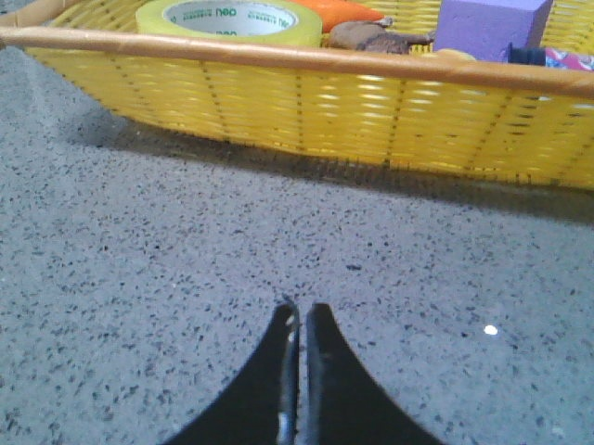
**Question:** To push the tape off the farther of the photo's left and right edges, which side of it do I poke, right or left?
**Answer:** left

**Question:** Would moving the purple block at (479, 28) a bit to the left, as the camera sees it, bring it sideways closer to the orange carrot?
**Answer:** yes

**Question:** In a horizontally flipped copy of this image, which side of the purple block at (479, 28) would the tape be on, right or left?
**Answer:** right

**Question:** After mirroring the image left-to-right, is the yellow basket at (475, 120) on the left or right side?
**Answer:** left

